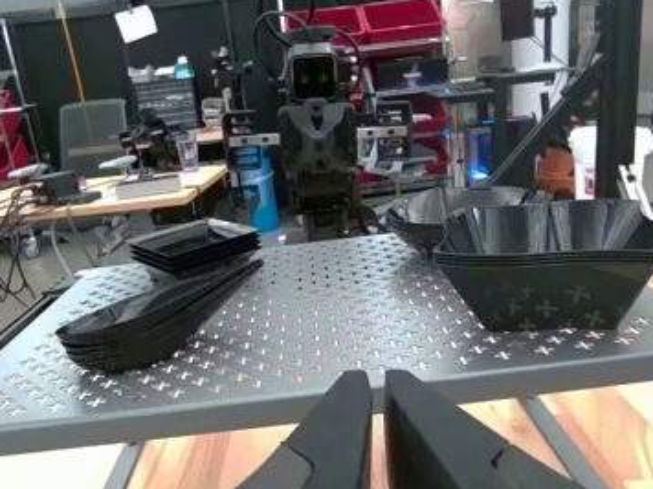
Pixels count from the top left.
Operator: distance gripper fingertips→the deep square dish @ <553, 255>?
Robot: 5.6 inches.
